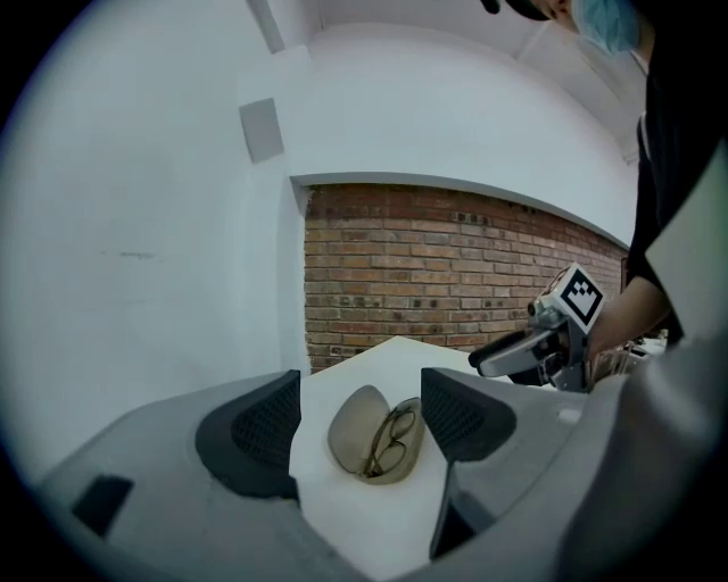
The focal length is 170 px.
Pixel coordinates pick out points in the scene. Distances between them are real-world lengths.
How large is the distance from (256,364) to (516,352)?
74.8cm

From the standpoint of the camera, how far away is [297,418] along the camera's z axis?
0.078m

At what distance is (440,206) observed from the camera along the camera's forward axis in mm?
719

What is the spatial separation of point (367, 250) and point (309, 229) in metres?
0.283

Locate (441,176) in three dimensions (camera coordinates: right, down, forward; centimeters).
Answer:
(30.4, -44.3, 56.8)

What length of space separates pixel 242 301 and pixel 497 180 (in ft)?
3.759

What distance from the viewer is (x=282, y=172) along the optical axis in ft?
1.737

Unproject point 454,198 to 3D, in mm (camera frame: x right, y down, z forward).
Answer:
(433, -439, 714)

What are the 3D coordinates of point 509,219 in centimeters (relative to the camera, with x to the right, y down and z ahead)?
(76.3, -36.8, 71.1)

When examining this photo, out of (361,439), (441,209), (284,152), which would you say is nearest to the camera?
(361,439)

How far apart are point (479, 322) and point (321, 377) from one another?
29.87 inches

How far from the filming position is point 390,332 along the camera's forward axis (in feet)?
2.480

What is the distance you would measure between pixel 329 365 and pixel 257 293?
465 millimetres

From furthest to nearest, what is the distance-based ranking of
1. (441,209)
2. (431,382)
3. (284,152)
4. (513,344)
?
1. (441,209)
2. (284,152)
3. (513,344)
4. (431,382)

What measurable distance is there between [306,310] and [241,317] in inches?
11.08

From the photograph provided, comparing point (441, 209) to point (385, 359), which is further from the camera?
point (441, 209)

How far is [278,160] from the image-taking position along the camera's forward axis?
521 millimetres

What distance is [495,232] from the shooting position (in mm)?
719

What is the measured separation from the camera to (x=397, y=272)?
740 millimetres

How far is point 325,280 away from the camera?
74.8 cm

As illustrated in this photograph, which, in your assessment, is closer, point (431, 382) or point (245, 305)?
point (431, 382)

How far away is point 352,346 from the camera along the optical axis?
2.506ft

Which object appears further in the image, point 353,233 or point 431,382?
point 353,233
